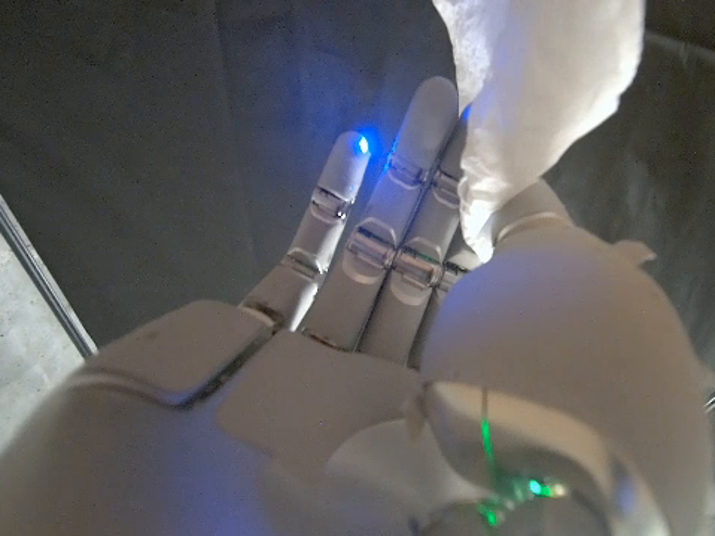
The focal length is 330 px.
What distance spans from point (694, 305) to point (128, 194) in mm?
1066

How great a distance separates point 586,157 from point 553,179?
5.3 centimetres

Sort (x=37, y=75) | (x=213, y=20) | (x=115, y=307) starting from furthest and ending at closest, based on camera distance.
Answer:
(x=115, y=307), (x=37, y=75), (x=213, y=20)

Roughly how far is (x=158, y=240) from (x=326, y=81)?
14.91 inches

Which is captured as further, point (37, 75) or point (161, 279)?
point (161, 279)

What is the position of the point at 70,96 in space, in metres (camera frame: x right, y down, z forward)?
(-0.363, -0.204, 0.488)

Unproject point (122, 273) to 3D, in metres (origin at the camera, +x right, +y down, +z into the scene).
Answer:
(-0.410, 0.011, 0.651)

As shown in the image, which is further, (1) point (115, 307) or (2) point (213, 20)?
(1) point (115, 307)

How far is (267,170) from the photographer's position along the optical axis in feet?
1.710

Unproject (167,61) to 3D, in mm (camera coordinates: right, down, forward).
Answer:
(-229, -234, 452)

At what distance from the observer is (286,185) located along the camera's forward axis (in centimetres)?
53.2

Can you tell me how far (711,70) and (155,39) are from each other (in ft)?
2.364

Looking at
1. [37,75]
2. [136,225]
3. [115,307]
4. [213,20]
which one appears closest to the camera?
[213,20]

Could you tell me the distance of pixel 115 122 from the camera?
0.502 meters

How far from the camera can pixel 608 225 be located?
1.717ft

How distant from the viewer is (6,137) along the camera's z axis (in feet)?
1.733

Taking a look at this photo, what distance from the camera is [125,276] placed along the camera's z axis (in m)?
0.655

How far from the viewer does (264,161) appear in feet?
1.685

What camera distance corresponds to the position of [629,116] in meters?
0.434

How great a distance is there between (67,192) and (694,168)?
974mm

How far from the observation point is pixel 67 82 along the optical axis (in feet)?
1.572

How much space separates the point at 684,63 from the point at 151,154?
74.5 centimetres
